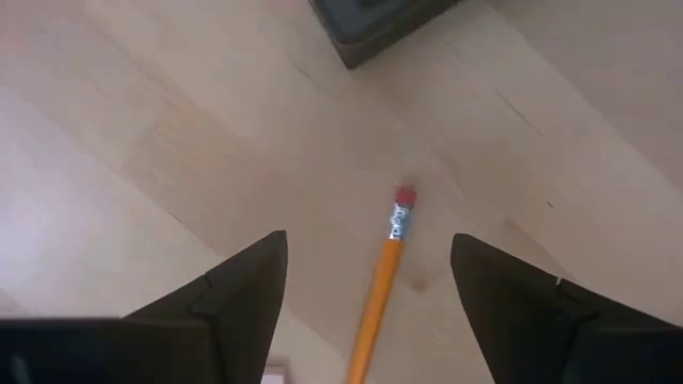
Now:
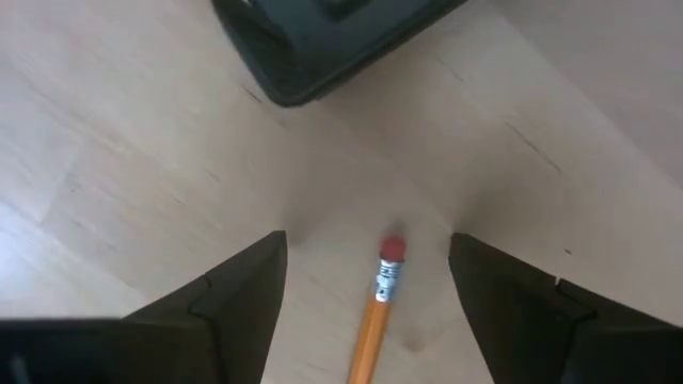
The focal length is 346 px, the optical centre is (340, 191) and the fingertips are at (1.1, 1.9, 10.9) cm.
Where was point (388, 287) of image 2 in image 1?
[401, 226]
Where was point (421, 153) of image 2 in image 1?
[430, 116]
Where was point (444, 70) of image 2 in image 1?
[450, 52]
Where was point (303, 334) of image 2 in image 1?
[326, 270]
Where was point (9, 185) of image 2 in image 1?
[97, 136]
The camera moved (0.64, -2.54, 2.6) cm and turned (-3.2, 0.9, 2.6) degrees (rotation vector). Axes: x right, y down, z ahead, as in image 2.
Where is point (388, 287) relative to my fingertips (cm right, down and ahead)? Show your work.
In image 1: (401, 226)
Lens distortion: small
Corrected for the turn = (401, 226) rotated by (3.2, -0.9, -2.6) degrees = (396, 204)
Shift in y = 204 - 287 = -83 px
Pixels from centre = 204 - 191 = 13 px
Depth = (focal length × move down - pixels from centre × move ahead) / shift = (346 × (-2.54) - 13 × 2.6) / (-83) = (-878.84 - 33.8) / (-83) = -912.64 / (-83) = 11.0 cm
Right of the camera = (x - centre x) × depth / focal length = (388 - 340) × 11.0 / 346 = 1.5 cm
Down from the camera = (y - centre y) × depth / focal length = (287 - 191) × 11.0 / 346 = 3.1 cm
Offset = (right, down, depth) - fingertips = (1.5, 3.1, 11.0) - (1.1, 1.9, 10.9) = (0.4, 1.2, 0.1) cm
If I closed now, would that point be between the fingertips? maybe
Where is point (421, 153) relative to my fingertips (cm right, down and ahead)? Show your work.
In image 1: (430, 116)
Lens distortion: small
Corrected for the turn = (430, 116) rotated by (3.2, -0.9, -2.6) degrees = (421, 92)
Shift in y = 92 - 153 = -61 px
Pixels from centre = 92 - 191 = -99 px
Depth = (focal length × move down - pixels from centre × move ahead) / shift = (346 × (-2.54) - (-99) × 2.6) / (-61) = (-878.84 - (-257.4)) / (-61) = -621.44 / (-61) = 10.2 cm
Right of the camera = (x - centre x) × depth / focal length = (421 - 340) × 10.2 / 346 = 2.4 cm
Down from the camera = (y - centre y) × depth / focal length = (153 - 191) × 10.2 / 346 = -1.1 cm
Offset = (right, down, depth) - fingertips = (2.4, -1.1, 10.2) - (1.1, 1.9, 10.9) = (1.3, -3.0, -0.7) cm
If I closed now, would that point be between the fingertips? no
